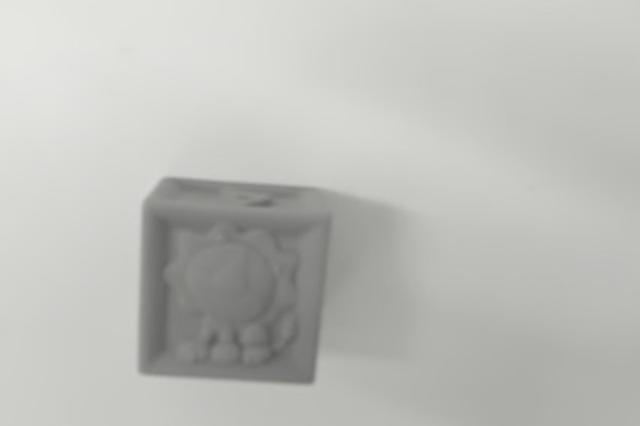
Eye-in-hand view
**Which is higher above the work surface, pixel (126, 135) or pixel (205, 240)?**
It's pixel (205, 240).

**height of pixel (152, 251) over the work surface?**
It's 5.2 centimetres up.

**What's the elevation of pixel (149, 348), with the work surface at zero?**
Its height is 5.3 centimetres.

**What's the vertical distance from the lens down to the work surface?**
It's 26.6 centimetres up.

